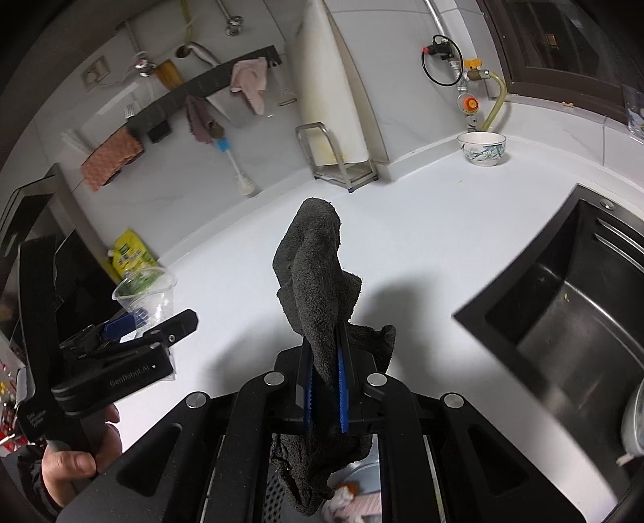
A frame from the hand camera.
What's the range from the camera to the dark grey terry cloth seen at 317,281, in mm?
The range from the camera to the dark grey terry cloth seen at 317,281 is 114 mm.

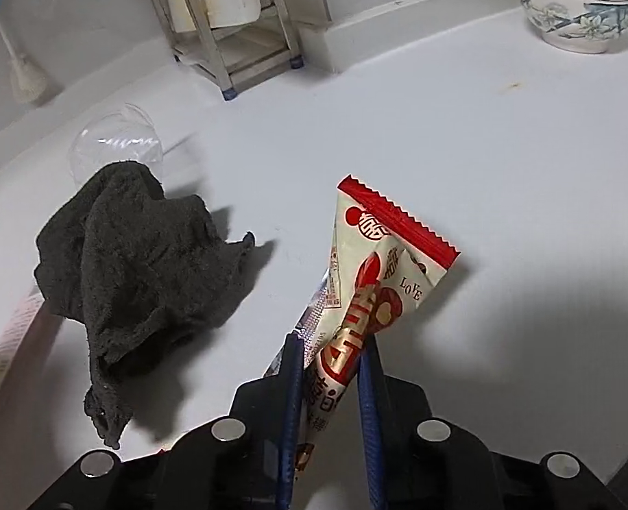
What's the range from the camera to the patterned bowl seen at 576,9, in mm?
The range from the camera to the patterned bowl seen at 576,9 is 241 mm.

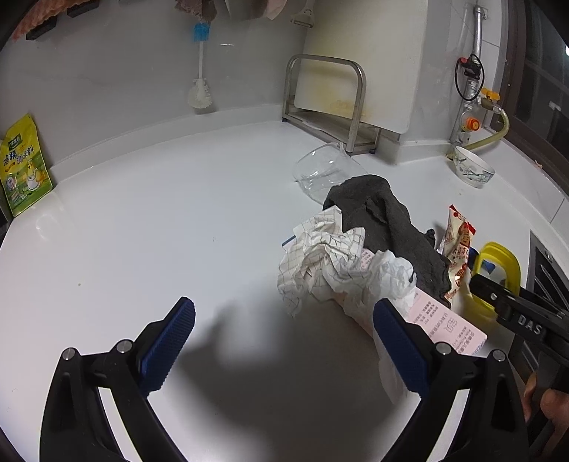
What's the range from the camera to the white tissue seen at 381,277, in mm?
The range from the camera to the white tissue seen at 381,277 is 125 mm.

